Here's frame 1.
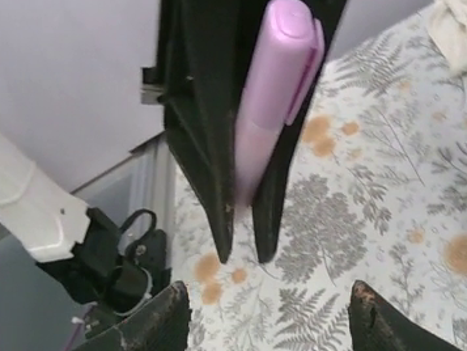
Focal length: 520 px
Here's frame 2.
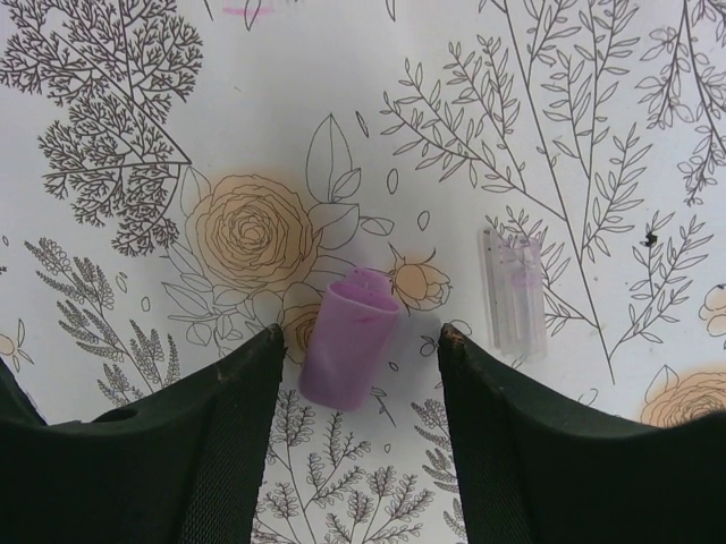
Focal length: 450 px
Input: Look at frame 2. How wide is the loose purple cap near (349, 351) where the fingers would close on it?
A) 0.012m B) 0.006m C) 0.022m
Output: C
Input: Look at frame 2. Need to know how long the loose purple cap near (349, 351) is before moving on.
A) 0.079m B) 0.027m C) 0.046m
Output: C
